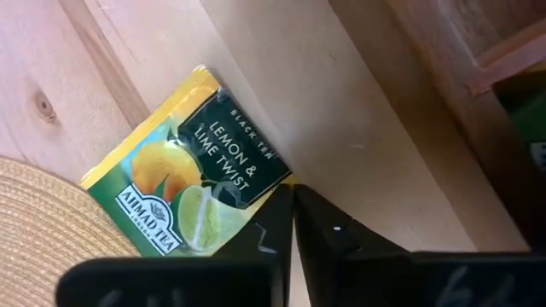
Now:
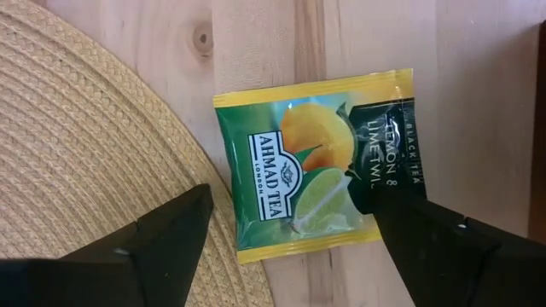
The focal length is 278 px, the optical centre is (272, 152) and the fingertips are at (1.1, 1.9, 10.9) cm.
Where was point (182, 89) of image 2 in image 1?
[54, 152]
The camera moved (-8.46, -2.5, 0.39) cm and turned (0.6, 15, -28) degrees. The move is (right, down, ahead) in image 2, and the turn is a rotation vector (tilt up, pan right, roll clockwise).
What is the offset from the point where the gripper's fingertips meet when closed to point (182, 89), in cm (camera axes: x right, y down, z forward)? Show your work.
In image 1: (54, 152)
Lens distortion: small
With the camera's turn undone = (54, 152) rotated by (-0.6, -15, 28) degrees = (-58, 2)
Disparity in x = -58 - 182 = -240 px
Pixels from centre = -58 - 272 = -330 px
Depth = (focal length * move right - pixels from centre * move ahead) / disparity = (278 * (-8.46) - (-330) * 0.39) / (-240) = (-2351.88 - (-128.7)) / (-240) = -2223.18 / (-240) = 9.3 cm
Right of the camera = (x - centre x) * depth / focal length = (182 - 272) * 9.3 / 278 = -3.0 cm
Down from the camera = (y - centre y) * depth / focal length = (89 - 152) * 9.3 / 278 = -2.1 cm
Offset = (right, down, depth) - fingertips = (-3.0, -2.1, 9.3) - (1.1, 1.9, 10.9) = (-4.1, -4.0, -1.6) cm
Between the fingers? no
